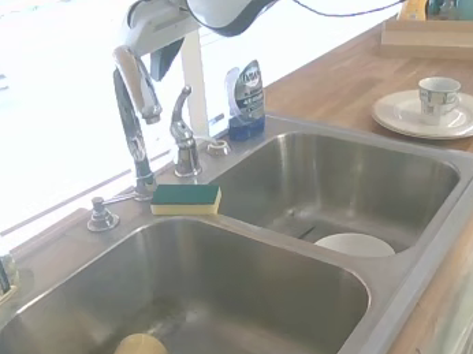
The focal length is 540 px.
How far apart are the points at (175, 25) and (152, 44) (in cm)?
4.6
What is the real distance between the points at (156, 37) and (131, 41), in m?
0.040
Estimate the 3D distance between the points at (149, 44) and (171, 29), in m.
0.042
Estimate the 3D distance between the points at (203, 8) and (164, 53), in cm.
23.2
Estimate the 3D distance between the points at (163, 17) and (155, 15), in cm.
1.9
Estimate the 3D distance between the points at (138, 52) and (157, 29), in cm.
4.2
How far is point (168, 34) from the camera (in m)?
0.776
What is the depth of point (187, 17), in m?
0.785
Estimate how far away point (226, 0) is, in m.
0.596
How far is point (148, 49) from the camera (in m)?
0.761
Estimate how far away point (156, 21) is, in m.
0.723
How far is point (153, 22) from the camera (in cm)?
72.0
